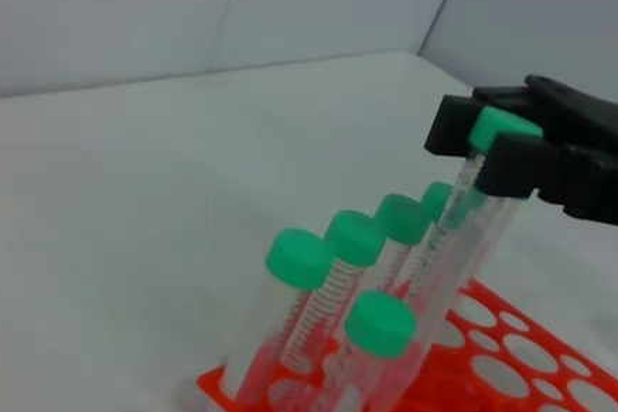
Q: Could you tell me the width of the cap @ 379,323 in m?
A: 0.020
Q: Any idea how far the cap @ 379,323 is from the test tube @ 300,259 in m?
A: 0.033
